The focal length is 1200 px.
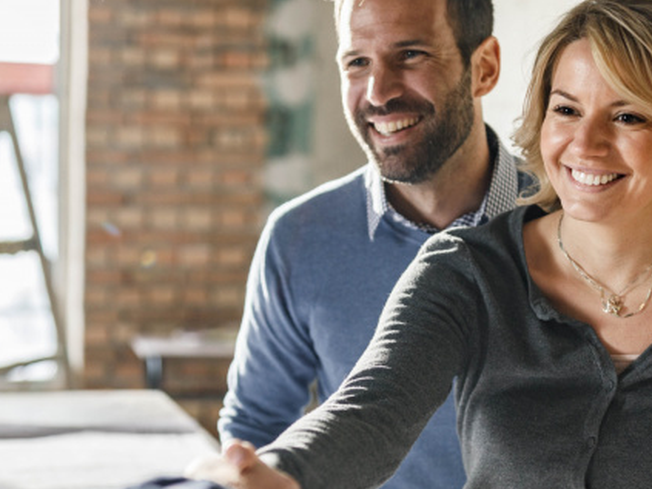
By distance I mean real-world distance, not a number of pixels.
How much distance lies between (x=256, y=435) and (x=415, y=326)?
0.73m

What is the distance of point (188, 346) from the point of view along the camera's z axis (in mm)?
5081

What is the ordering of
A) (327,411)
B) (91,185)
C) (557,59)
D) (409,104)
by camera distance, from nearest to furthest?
1. (327,411)
2. (557,59)
3. (409,104)
4. (91,185)

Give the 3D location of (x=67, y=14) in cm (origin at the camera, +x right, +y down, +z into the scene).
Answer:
(-123, -109, 570)

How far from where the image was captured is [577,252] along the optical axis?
5.64 ft

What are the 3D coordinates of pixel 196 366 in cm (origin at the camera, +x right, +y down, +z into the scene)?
(-60, 57, 556)

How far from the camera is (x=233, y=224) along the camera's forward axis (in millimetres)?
5644

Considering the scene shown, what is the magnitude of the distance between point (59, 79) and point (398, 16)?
389 centimetres

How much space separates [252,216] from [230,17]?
927 mm

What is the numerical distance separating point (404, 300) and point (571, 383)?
0.24 metres

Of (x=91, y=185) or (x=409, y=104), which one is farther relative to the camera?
(x=91, y=185)

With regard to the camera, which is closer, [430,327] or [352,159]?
[430,327]

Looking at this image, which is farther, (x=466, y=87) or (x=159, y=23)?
(x=159, y=23)

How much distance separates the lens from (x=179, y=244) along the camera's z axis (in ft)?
18.3

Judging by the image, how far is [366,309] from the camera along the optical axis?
211cm

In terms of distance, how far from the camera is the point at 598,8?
1676mm

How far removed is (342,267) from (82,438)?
3.35 feet

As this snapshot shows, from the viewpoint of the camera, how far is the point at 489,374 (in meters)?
1.59

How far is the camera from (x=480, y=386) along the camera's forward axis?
160 centimetres

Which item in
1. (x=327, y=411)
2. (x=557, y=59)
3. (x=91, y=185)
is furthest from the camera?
(x=91, y=185)

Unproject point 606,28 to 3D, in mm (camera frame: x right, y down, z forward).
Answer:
(379, -292, 1655)

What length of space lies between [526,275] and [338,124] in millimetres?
4126

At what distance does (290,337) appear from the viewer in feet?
7.14
